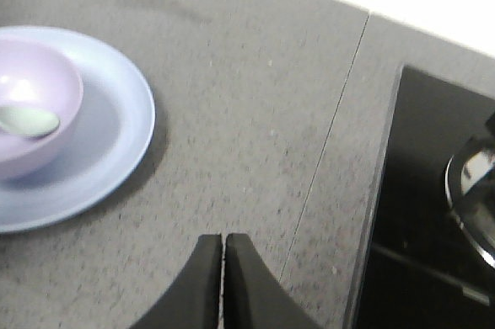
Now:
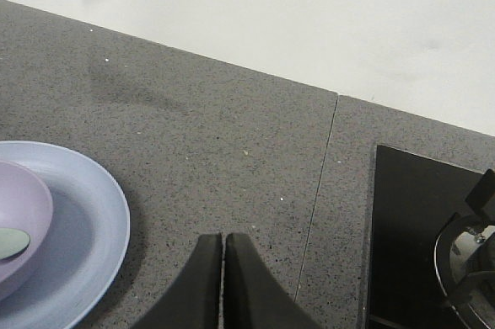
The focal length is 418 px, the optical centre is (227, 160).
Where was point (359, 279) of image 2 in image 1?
[369, 188]
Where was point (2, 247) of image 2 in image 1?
[34, 127]
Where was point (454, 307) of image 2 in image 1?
[458, 217]
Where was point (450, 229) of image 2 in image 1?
[464, 150]
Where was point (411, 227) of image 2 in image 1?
[426, 145]
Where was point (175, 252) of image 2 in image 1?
[195, 149]
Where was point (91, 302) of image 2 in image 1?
[117, 179]
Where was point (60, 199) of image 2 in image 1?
[88, 89]
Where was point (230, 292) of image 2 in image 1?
on the gripper
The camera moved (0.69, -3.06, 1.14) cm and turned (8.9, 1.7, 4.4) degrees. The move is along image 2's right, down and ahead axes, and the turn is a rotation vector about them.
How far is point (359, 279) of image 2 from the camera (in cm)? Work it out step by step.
Same point in image 1: (369, 188)
Lens distortion: small
Without the rotation = (369, 188) rotated by (-8.9, -1.7, -4.4) degrees = (362, 243)
Disparity in y = 243 - 279 = -36 px
Pixels from centre = 243 - 160 = 83 px
Depth = (focal length * move down - pixels from centre * move ahead) / disparity = (418 * (-3.06) - 83 * 1.14) / (-36) = (-1279.08 - 94.62) / (-36) = -1373.7 / (-36) = 38.2 cm
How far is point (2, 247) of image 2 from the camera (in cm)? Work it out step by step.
Same point in image 1: (34, 127)
Lens distortion: small
Without the rotation = (34, 127) rotated by (-8.9, -1.7, -4.4) degrees = (19, 208)
Disparity in y = 208 - 247 = -39 px
Pixels from centre = 208 - 160 = 48 px
Depth = (focal length * move down - pixels from centre * move ahead) / disparity = (418 * (-3.06) - 48 * 1.14) / (-39) = (-1279.08 - 54.72) / (-39) = -1333.8 / (-39) = 34.2 cm
